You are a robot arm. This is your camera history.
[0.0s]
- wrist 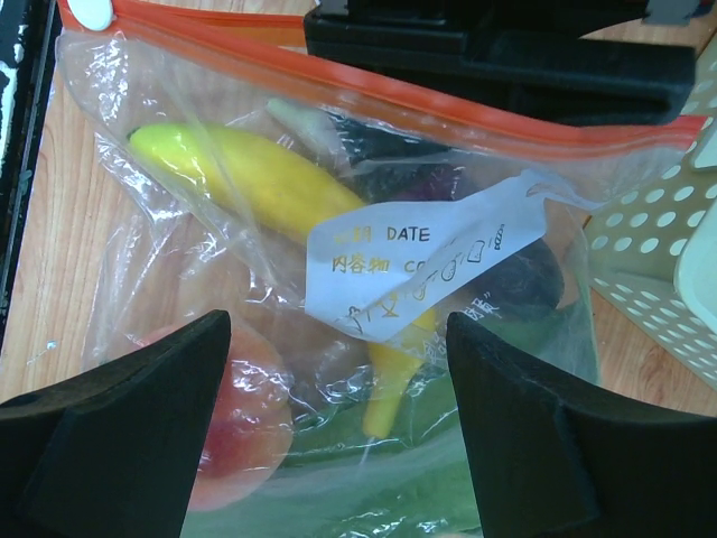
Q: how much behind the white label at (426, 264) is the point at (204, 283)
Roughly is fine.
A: 7 cm, approximately.
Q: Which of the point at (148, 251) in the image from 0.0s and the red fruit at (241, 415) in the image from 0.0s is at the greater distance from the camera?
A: The more distant is the point at (148, 251) in the image from 0.0s.
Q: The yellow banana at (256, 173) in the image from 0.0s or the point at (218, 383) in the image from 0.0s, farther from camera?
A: The yellow banana at (256, 173) in the image from 0.0s is deeper.
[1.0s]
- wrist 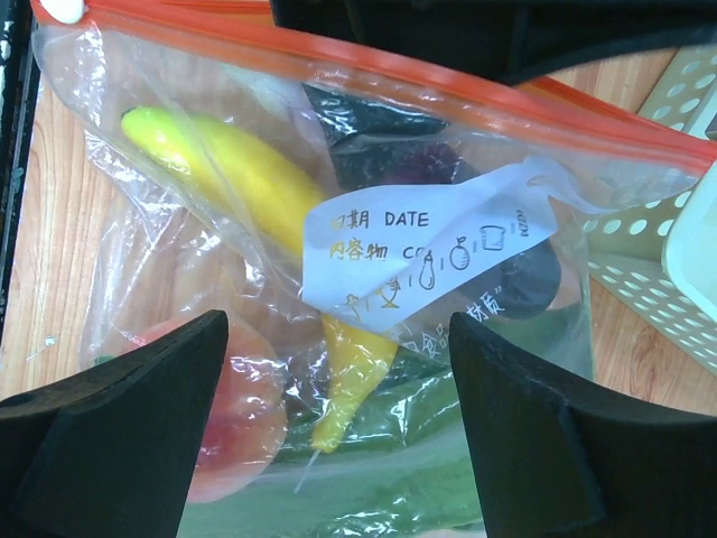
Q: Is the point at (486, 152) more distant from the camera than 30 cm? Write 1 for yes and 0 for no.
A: 0
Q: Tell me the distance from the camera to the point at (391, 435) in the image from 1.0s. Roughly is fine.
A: Its depth is about 19 cm.
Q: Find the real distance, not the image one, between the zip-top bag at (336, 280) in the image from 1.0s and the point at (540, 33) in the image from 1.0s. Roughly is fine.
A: Close to 8 cm.
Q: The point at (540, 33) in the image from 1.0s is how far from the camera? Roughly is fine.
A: The depth is 9 cm.
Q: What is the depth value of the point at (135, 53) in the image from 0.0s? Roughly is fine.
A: 19 cm from the camera.
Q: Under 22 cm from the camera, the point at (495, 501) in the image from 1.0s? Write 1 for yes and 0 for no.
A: 1
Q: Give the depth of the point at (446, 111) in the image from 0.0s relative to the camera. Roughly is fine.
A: Its depth is about 13 cm.
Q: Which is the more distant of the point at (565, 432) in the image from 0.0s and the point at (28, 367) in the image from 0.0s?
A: The point at (28, 367) in the image from 0.0s is further away.
